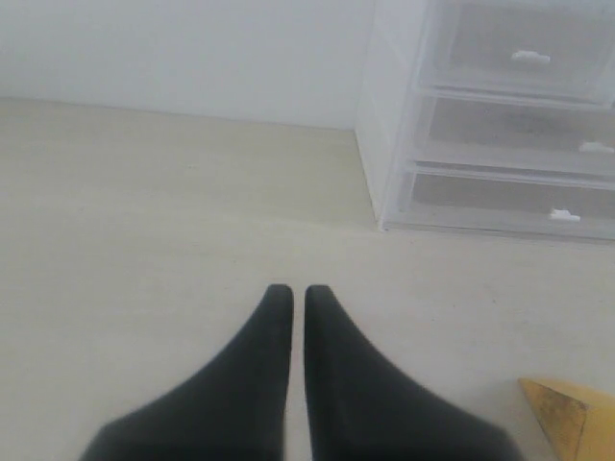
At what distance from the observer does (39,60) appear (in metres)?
0.64

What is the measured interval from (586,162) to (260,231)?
1.034ft

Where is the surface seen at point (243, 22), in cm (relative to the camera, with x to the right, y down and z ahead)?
(-7.9, -23.9, 60.8)

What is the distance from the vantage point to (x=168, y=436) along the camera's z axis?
0.172ft

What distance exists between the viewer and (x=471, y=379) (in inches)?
13.24

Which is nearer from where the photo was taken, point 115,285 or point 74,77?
point 115,285

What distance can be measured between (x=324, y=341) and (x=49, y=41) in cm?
68.3

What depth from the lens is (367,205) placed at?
51.9 cm

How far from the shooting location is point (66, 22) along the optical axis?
24.11 inches

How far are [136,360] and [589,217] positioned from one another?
441mm

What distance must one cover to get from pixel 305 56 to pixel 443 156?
27.5cm

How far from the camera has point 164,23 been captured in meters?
0.61

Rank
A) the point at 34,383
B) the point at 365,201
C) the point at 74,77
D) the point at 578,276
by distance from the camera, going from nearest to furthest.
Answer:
the point at 34,383, the point at 578,276, the point at 365,201, the point at 74,77

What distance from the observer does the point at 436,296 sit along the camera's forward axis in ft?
1.33

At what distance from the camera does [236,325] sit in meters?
0.36

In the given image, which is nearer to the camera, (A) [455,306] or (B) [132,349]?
(B) [132,349]

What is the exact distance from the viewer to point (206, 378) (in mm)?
72

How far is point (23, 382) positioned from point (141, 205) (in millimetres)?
211

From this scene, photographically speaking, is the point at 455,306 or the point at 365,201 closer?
the point at 455,306

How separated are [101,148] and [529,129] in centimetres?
47.1

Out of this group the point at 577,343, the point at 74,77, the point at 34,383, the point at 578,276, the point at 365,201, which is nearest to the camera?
the point at 34,383

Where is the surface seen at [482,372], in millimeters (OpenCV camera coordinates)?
(127, 117, 343)

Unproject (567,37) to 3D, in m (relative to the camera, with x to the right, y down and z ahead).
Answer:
(0.212, -0.139, 0.388)
